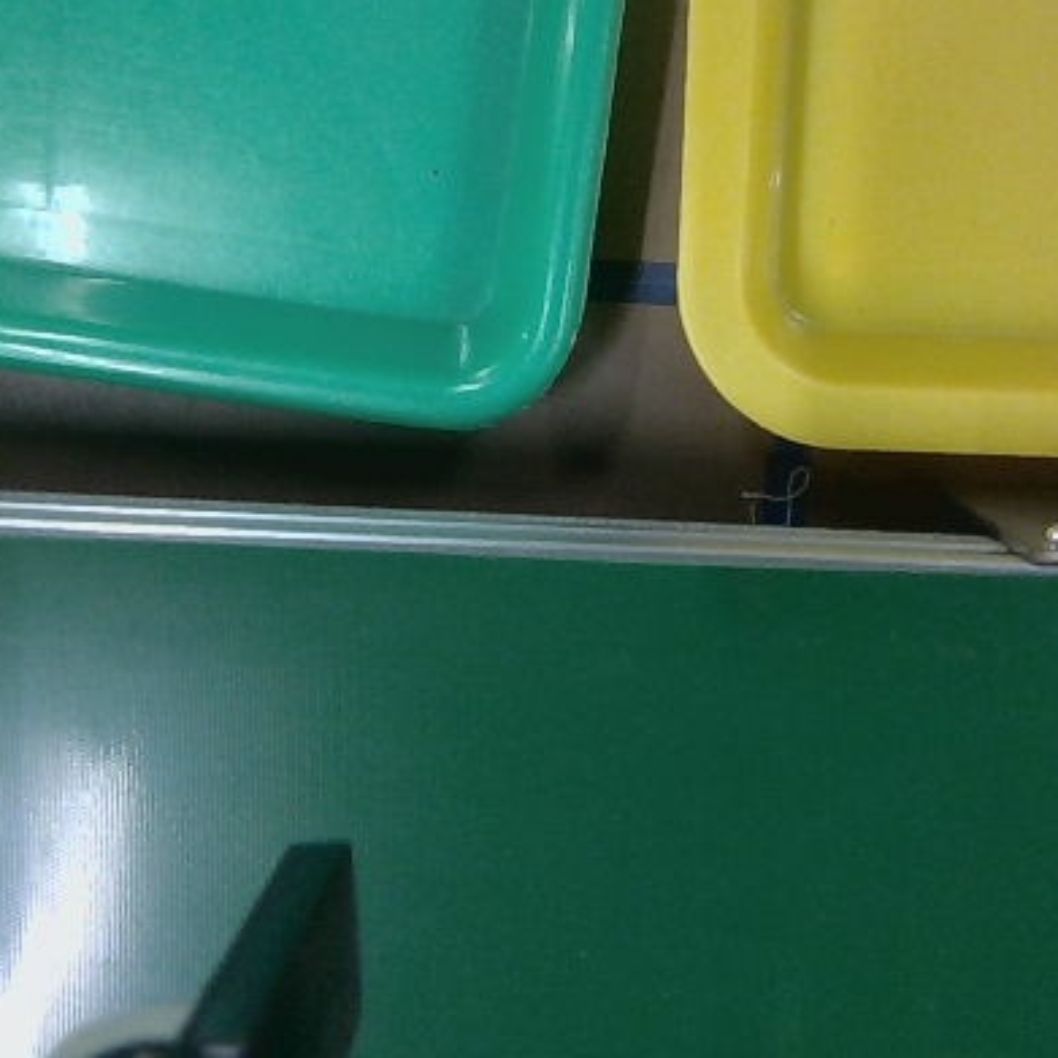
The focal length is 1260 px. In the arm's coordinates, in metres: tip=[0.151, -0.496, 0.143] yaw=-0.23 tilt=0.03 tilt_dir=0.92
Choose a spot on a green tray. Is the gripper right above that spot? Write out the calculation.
Green tray: pixel (188, 77)
Where the gripper would land: (695, 681)
Offset right in the image ≈ -0.108 m
Offset up in the image ≈ 0.126 m
Image right, in the arm's axes = (cos(yaw), sin(yaw)) = (cos(-0.23), sin(-0.23)) = (0.974, -0.228)
Image up, in the arm's axes = (-sin(yaw), cos(yaw)) = (0.228, 0.974)
Move = offset right × image right + offset up × image up = -0.108 × (0.974, -0.228) + 0.126 × (0.228, 0.974) = (-0.076, 0.147) m
Target = tip + move = (0.151, -0.496) + (-0.076, 0.147) = (0.075, -0.349) m
Distance to move = √((-0.076)² + 0.147²) = 0.165 m
Lined up (within 0.02 m)? 0.165 ≥ 0.02, so no
